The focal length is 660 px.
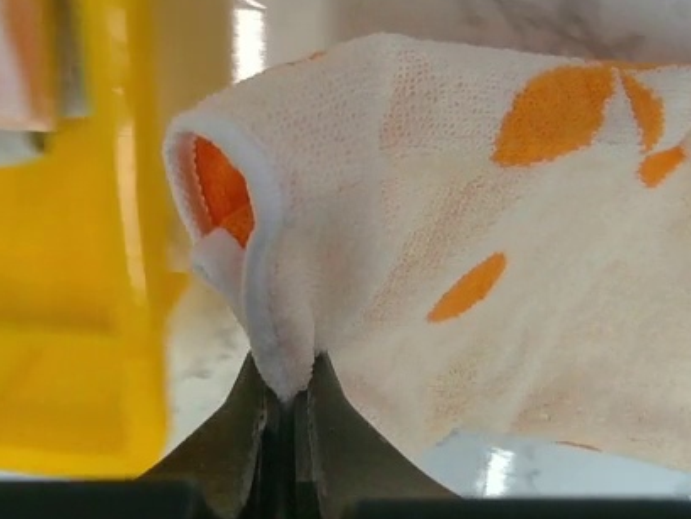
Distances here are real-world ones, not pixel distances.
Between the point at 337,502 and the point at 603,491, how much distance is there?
23.8cm

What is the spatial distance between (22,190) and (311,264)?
0.152 m

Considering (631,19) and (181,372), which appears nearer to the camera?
(631,19)

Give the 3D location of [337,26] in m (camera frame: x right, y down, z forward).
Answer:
(-0.003, -0.070, 0.200)

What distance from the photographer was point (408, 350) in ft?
0.579

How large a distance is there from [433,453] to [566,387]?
2.58 inches

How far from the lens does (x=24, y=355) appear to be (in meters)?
0.237

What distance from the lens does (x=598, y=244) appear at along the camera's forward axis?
198 millimetres

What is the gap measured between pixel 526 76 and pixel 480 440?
0.527 ft

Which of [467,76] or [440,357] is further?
[440,357]

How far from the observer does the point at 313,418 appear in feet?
0.335

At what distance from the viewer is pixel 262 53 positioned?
0.205m

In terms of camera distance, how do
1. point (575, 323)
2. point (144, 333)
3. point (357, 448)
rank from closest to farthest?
point (357, 448) → point (144, 333) → point (575, 323)

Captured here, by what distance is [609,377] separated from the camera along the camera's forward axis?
22.8 centimetres

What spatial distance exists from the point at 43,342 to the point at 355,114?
0.180 meters

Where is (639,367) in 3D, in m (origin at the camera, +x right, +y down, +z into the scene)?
(0.098, 0.036, 0.227)

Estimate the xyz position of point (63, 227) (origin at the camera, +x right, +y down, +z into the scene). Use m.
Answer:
(-0.102, -0.012, 0.232)

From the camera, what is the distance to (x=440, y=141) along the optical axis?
137mm

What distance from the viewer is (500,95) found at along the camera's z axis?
143mm

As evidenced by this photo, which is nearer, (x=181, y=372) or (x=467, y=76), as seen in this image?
(x=467, y=76)

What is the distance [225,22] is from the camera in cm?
20.1

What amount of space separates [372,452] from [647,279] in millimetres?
152

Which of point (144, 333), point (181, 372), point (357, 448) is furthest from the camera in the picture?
point (181, 372)
